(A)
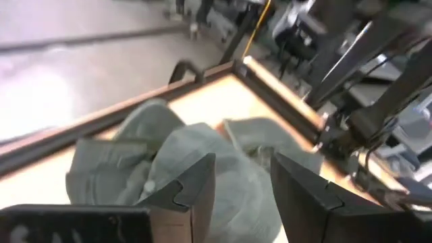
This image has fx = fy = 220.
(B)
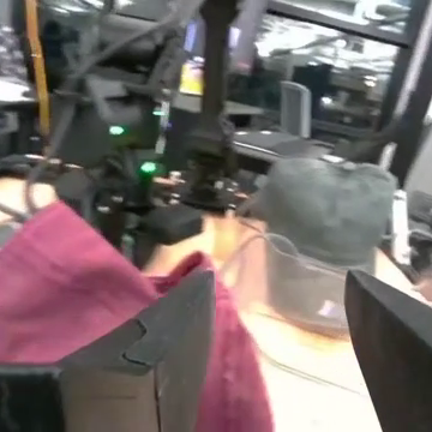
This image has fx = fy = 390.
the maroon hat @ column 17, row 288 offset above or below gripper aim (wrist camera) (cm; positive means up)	-5.7
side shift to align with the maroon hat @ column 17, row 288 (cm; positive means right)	-14.2
